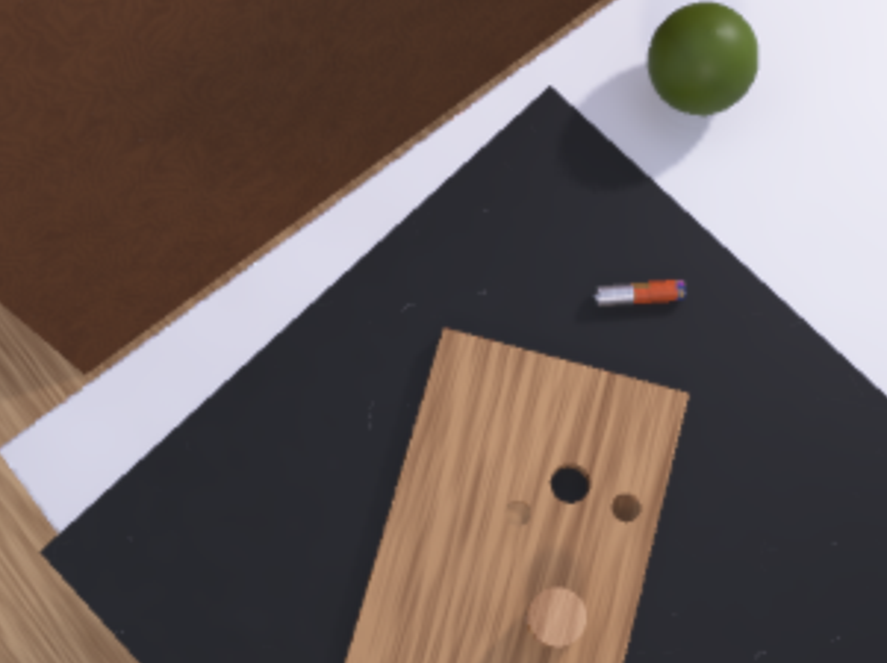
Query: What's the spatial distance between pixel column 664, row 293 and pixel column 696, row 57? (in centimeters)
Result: 12cm.
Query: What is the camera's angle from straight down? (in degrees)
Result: 16 deg.
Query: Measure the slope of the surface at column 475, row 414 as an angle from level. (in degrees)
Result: 0 deg.
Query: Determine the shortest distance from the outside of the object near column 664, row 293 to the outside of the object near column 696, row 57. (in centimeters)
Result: 9cm.
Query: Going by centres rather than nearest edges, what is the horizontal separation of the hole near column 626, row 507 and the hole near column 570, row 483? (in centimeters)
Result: 3cm.
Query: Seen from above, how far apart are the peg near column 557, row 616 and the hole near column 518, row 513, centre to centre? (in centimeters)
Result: 5cm.
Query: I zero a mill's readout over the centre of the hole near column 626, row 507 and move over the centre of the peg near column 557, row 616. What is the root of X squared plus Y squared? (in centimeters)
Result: 6cm.
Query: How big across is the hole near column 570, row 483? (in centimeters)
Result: 2cm.
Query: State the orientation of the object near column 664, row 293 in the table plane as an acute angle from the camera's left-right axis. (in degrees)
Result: 5 deg.
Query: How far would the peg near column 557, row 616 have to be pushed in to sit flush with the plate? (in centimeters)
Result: 2cm.
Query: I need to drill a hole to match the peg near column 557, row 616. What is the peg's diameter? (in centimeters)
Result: 3cm.
